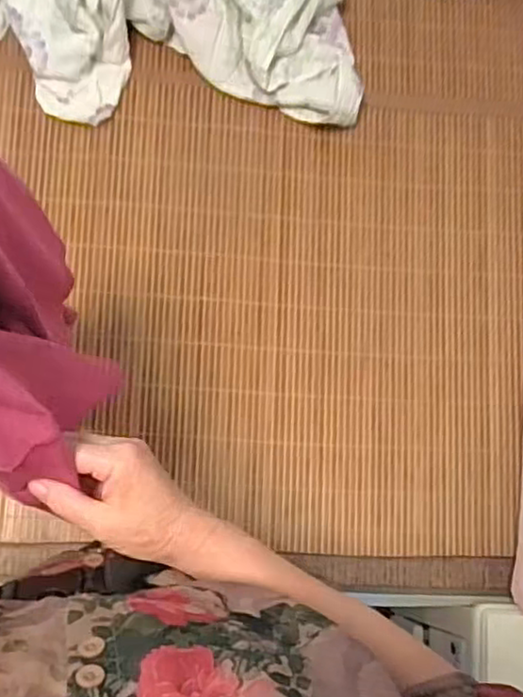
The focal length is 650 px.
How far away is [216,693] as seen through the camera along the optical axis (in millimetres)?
269

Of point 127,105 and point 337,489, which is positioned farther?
point 127,105

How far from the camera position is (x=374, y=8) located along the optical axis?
112.5 centimetres

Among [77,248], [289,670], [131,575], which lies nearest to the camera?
[289,670]

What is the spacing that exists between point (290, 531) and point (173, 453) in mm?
195

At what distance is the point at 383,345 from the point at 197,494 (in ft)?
1.13

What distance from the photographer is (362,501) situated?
0.90 meters

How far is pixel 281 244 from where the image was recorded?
3.279 ft

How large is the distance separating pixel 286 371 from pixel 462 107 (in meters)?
0.51

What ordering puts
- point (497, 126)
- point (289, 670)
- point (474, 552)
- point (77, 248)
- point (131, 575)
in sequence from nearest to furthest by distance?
point (289, 670) < point (131, 575) < point (474, 552) < point (77, 248) < point (497, 126)

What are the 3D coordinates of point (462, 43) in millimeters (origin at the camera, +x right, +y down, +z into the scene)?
(321, -471, 1134)

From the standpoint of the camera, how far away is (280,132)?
3.457 ft

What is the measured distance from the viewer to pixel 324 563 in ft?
2.83

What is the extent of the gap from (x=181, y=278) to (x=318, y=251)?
20.6 centimetres

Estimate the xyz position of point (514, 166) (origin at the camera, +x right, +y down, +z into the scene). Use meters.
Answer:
(0.392, -0.270, 1.068)

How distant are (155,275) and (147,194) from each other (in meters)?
0.12

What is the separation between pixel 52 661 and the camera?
0.929 feet

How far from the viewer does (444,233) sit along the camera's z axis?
103.4 cm

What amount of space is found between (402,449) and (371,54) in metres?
0.62

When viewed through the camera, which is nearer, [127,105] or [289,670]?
[289,670]

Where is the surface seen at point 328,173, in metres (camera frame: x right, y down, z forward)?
(0.102, -0.251, 1.039)

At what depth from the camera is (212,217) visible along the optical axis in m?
1.01

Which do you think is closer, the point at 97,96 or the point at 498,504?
the point at 498,504
